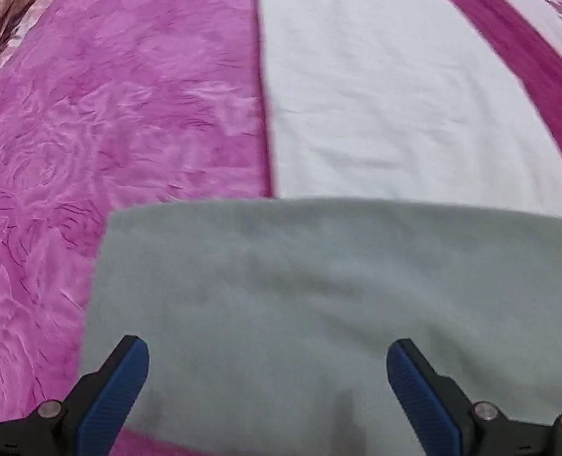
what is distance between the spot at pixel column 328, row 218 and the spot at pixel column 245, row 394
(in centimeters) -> 11.3 cm.
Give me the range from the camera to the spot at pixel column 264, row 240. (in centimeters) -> 19.5 cm.
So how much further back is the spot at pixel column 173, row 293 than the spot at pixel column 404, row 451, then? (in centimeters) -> 4.1 cm.
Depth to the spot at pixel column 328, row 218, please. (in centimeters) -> 20.3 cm.
